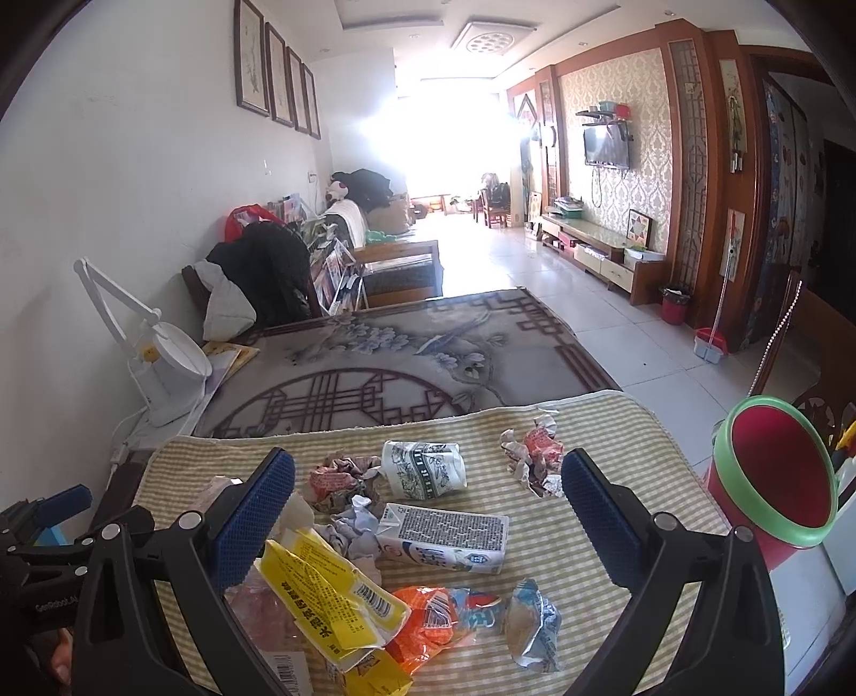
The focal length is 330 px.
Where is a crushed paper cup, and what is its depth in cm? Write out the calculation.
Location: (423, 469)
Edges: (380, 469), (466, 473)
Span in pixels = √((466 - 380)² + (473 - 469)²) = 86 px
Actual span ≈ 9.0 cm
Depth = focal length × actual span / span in pixels = 330 × 9.0 / 86 = 34.5 cm
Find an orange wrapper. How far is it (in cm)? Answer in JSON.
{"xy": [434, 616], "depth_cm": 17.5}
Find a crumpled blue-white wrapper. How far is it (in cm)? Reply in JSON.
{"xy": [533, 624], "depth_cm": 17.4}
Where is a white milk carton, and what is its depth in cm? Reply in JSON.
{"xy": [444, 538], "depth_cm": 24.2}
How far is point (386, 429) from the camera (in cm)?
43.1
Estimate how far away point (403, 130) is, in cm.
299.6
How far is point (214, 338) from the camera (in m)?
0.67
